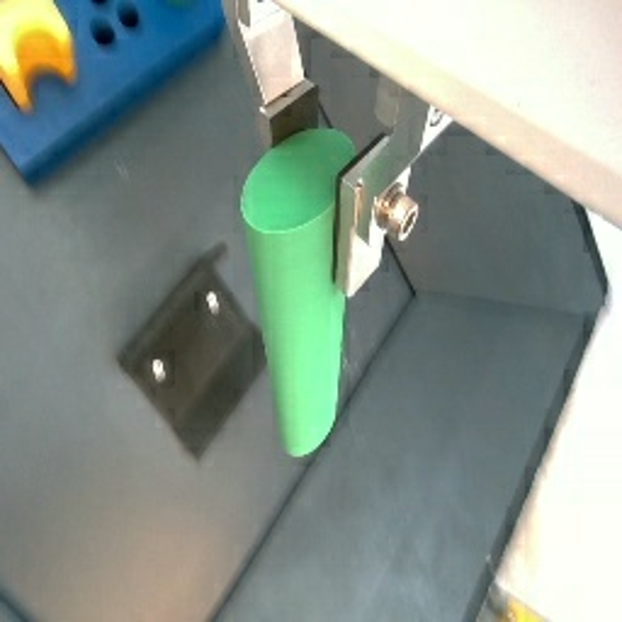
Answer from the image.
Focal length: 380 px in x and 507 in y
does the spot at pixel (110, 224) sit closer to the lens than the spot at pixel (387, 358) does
yep
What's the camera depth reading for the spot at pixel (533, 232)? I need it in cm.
48.1 cm
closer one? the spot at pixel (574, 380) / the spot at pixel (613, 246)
the spot at pixel (574, 380)
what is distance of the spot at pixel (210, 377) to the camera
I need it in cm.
40.5 cm
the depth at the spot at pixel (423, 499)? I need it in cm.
43.5 cm
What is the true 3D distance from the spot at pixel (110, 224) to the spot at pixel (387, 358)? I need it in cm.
35.1 cm
